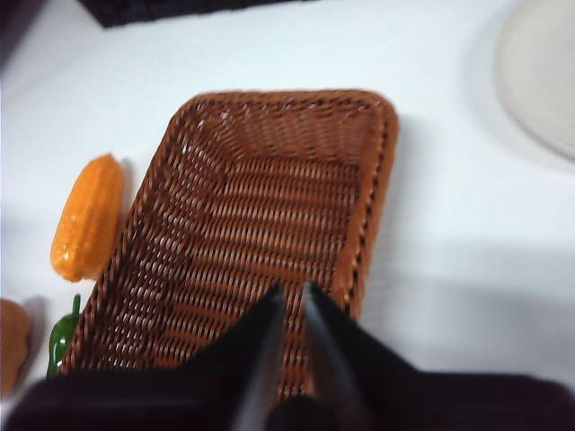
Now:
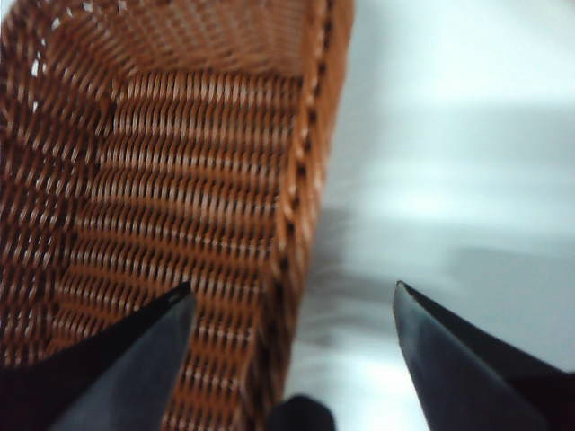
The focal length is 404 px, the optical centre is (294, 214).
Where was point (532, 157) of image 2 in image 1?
[493, 223]
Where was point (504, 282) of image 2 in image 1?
[479, 298]
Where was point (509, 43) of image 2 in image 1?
[478, 158]
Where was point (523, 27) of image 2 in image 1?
[485, 149]
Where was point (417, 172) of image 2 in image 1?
[422, 230]
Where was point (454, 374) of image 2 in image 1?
on the gripper
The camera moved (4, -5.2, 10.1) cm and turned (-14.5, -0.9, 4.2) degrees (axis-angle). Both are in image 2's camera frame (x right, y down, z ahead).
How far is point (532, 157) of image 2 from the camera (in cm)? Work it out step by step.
Match in image 1: (493, 223)
Lens distortion: small
Corrected for the turn = (493, 223) rotated by (14.5, 0.9, -4.2) degrees = (504, 103)
Disparity in y = 103 − 157 = -54 px
Pixels from centre = 103 − 214 = -111 px
Depth = (focal length × move down − pixels from centre × move ahead) ÷ disparity = (404 × (-5.2) − (-111) × 10.1) ÷ (-54) = (-2100.8 − (-1121.1)) ÷ (-54) = -979.7 ÷ (-54) = 18.1 cm
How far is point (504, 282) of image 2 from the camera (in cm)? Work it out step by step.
Match in image 1: (479, 298)
Lens distortion: small
Corrected for the turn = (479, 298) rotated by (14.5, 0.9, -4.2) degrees = (486, 181)
Disparity in y = 181 − 282 = -101 px
Pixels from centre = 181 − 214 = -33 px
Depth = (focal length × move down − pixels from centre × move ahead) ÷ disparity = (404 × (-5.2) − (-33) × 10.1) ÷ (-101) = (-2100.8 − (-333.3)) ÷ (-101) = -1767.5 ÷ (-101) = 17.5 cm
